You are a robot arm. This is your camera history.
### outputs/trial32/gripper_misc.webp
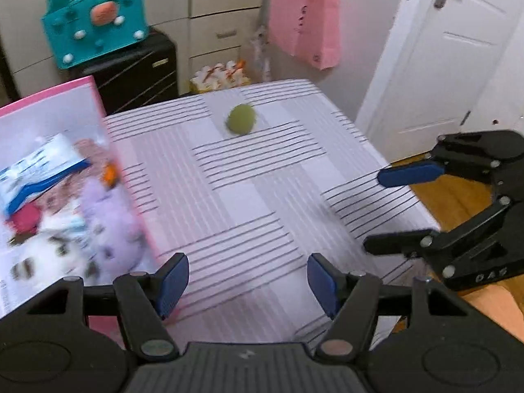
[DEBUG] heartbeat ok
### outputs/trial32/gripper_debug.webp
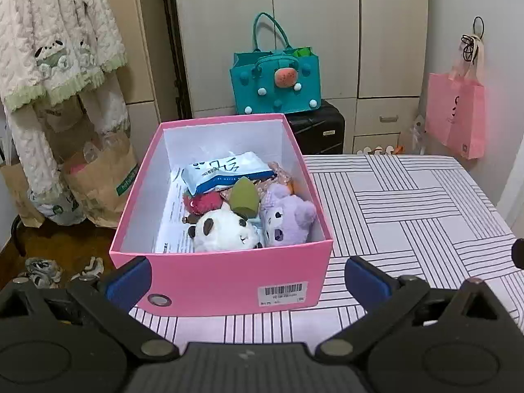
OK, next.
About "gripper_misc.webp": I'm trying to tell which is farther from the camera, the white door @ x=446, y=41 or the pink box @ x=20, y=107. the white door
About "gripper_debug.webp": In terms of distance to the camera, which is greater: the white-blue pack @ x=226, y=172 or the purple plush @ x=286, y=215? the white-blue pack
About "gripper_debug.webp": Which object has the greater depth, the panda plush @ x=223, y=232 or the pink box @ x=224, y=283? the panda plush
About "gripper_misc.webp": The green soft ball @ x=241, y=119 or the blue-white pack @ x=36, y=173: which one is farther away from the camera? the green soft ball
